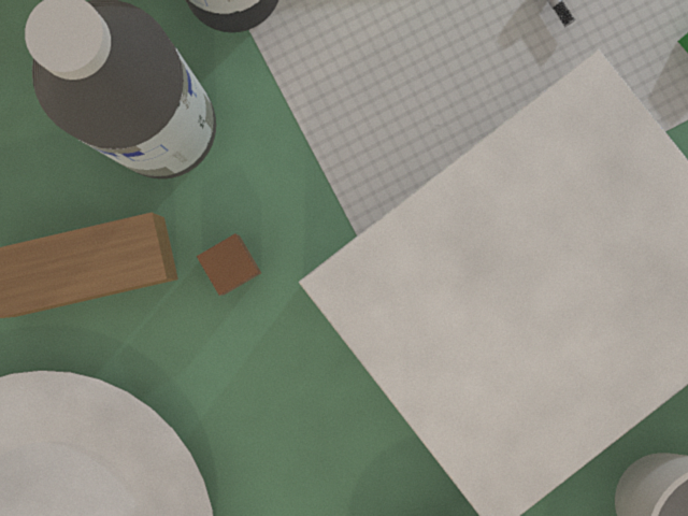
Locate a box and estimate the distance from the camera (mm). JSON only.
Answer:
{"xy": [546, 290], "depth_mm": 491}

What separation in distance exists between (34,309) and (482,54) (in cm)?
30.0

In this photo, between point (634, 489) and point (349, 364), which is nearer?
point (634, 489)

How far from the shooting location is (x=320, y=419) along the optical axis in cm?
55.4

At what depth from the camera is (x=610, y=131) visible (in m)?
0.494

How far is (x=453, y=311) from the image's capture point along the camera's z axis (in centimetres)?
49.0

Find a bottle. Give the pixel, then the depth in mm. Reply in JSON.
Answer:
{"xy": [119, 85], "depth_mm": 388}

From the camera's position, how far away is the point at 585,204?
1.616 ft

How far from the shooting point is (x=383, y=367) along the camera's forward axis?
0.489 metres

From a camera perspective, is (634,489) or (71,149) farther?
(71,149)

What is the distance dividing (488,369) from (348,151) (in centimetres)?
15.8

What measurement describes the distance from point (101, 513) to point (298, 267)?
0.612ft

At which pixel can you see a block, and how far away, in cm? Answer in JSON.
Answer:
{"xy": [77, 266], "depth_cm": 51.8}

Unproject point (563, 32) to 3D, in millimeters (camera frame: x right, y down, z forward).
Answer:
(132, -135, 562)

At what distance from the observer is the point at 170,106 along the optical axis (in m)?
0.424

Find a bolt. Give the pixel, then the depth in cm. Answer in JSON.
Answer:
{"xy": [561, 12], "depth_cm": 55.0}

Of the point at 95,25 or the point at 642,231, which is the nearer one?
the point at 95,25

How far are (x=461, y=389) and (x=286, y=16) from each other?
0.807 feet

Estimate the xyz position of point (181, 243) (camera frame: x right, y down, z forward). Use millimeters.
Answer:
(-98, -9, 557)

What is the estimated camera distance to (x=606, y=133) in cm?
49.4

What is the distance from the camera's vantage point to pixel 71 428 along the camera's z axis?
545 mm
